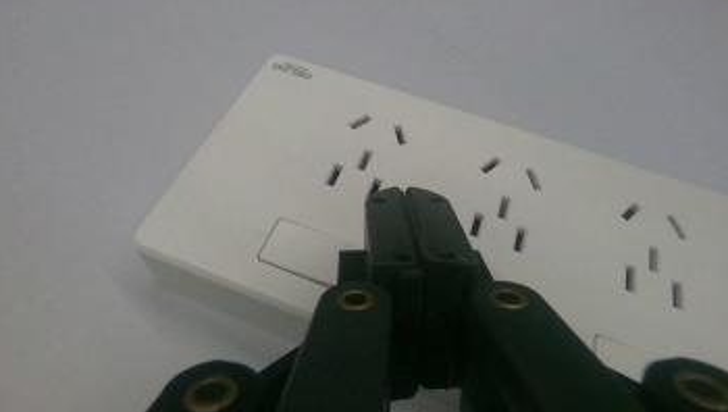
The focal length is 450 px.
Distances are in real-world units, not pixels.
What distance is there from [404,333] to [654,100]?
197 millimetres

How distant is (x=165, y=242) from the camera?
0.12 m

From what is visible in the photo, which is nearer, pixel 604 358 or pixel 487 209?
pixel 604 358

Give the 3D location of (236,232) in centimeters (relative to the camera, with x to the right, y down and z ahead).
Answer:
(-3.5, 0.7, 12.3)

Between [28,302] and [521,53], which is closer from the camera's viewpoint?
[28,302]

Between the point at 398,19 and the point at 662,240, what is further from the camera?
the point at 398,19

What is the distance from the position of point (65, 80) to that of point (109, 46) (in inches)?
0.97

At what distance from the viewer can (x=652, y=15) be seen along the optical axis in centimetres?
24.8

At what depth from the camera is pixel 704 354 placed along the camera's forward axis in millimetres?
118

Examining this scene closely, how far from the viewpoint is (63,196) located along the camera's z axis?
151 millimetres

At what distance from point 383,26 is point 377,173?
0.11 metres

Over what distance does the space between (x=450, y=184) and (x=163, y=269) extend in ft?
0.29

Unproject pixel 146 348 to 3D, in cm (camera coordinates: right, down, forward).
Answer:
(-6.2, 4.1, 12.8)

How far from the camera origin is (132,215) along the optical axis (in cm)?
15.0

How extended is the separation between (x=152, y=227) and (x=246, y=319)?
1.48 inches

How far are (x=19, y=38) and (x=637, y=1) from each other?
0.31 m

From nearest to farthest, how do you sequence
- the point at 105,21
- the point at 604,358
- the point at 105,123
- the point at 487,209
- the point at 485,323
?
the point at 485,323 < the point at 604,358 < the point at 487,209 < the point at 105,123 < the point at 105,21

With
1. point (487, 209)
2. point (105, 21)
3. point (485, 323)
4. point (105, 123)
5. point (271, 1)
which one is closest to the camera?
point (485, 323)

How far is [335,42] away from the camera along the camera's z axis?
0.21 metres

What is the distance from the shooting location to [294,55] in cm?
20.2

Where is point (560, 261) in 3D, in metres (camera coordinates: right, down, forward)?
(0.055, 0.015, 0.128)

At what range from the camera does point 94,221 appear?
5.79 inches

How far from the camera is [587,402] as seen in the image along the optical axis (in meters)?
0.05
